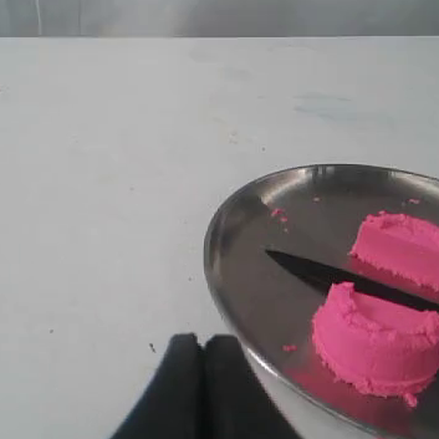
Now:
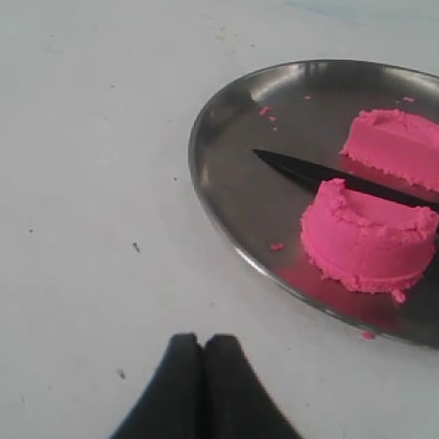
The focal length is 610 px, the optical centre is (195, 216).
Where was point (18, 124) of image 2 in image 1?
[42, 226]
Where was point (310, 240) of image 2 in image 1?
[322, 342]
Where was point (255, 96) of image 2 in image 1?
[266, 199]
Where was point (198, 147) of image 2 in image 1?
[213, 248]
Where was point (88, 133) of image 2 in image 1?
[108, 234]
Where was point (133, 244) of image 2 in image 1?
[150, 345]
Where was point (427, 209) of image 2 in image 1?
[435, 314]
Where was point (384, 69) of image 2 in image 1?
[390, 172]
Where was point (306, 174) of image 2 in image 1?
[317, 275]
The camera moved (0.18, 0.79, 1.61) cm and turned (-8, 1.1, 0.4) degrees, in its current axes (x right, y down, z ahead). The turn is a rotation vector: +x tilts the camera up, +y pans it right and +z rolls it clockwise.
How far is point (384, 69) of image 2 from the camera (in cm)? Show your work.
In image 1: (390, 172)
Lens distortion: small
Corrected for the turn = (390, 172) rotated by (8, -1.1, -0.4) degrees = (380, 84)
Shift in y = 84 - 69 = 15 px
Pixels from centre = 84 - 216 = -132 px
Depth = (focal length × move down - pixels from centre × move ahead) / shift = (610 × 0.79 - (-132) × 1.61) / 15 = (481.9 - (-212.52)) / 15 = 694.42 / 15 = 46.3 cm
